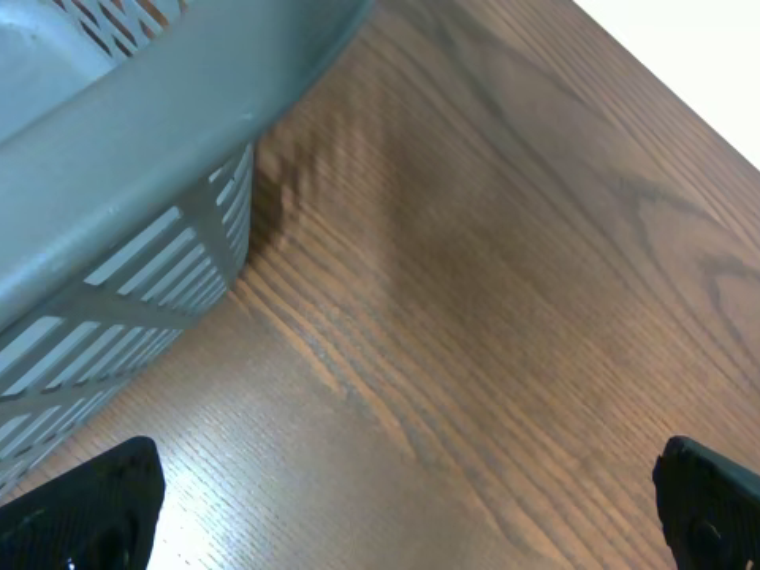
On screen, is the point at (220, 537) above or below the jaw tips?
below

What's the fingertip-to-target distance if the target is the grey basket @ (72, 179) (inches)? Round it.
3

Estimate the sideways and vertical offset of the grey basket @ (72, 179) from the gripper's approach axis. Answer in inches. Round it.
2 to the left, 2 up

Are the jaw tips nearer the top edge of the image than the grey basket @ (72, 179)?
no

